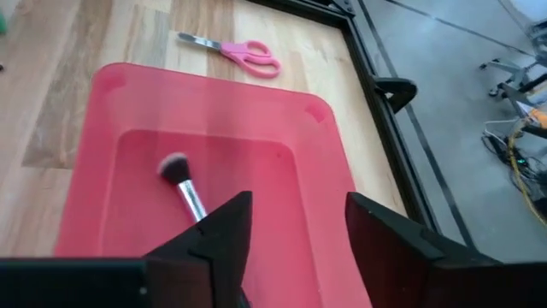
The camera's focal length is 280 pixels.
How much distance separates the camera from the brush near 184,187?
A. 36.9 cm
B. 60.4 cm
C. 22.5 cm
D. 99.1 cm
C.
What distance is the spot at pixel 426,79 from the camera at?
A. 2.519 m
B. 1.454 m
A.
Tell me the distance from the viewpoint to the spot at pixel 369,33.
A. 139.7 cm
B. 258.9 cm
B.
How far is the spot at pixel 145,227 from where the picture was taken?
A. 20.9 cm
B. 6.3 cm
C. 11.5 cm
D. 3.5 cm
A.
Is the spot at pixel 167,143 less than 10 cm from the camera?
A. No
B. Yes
A.
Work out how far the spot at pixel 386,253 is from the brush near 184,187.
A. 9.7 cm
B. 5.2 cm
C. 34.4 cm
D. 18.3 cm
D.
